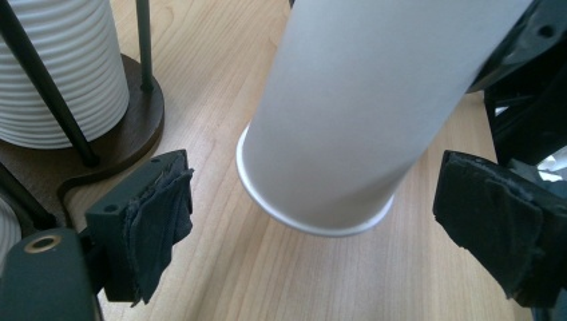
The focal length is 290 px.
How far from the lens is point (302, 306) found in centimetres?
16.5

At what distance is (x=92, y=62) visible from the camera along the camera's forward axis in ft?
0.451

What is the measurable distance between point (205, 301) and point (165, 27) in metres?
0.226

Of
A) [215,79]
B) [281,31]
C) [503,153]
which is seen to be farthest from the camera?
[503,153]

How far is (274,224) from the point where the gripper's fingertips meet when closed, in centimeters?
8.6

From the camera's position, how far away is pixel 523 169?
1.113 feet

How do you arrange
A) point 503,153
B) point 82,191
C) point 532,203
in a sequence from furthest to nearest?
point 503,153
point 82,191
point 532,203

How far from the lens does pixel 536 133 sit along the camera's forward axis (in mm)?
360

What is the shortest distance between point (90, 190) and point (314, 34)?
157mm

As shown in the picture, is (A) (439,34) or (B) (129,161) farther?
(B) (129,161)

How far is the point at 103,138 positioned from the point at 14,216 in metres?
0.058

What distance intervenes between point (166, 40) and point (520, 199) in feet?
0.861

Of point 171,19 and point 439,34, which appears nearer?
point 439,34

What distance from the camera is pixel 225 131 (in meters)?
0.214

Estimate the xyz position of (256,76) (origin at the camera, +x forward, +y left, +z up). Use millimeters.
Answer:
(254, 24, 73)

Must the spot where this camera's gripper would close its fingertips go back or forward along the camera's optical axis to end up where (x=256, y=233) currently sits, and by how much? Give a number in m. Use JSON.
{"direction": "forward", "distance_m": 0.069}

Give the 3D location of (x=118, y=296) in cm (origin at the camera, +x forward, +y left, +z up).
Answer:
(6.5, 3.7, -3.1)

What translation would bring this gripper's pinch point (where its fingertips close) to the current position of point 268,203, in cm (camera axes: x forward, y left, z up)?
(0.3, 1.6, -1.5)

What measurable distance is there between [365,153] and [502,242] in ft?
0.131

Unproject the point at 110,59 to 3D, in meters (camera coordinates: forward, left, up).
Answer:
(0.151, 0.091, 0.053)

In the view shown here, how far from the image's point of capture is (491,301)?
8.00 inches

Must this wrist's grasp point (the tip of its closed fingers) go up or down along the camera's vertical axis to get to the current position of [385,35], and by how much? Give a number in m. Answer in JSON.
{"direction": "up", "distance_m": 0.031}

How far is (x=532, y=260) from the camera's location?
60 millimetres

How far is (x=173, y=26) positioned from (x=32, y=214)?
7.69 inches

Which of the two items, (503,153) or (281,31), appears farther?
(503,153)

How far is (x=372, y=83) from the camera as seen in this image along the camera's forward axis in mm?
75

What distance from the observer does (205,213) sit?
7.00 inches
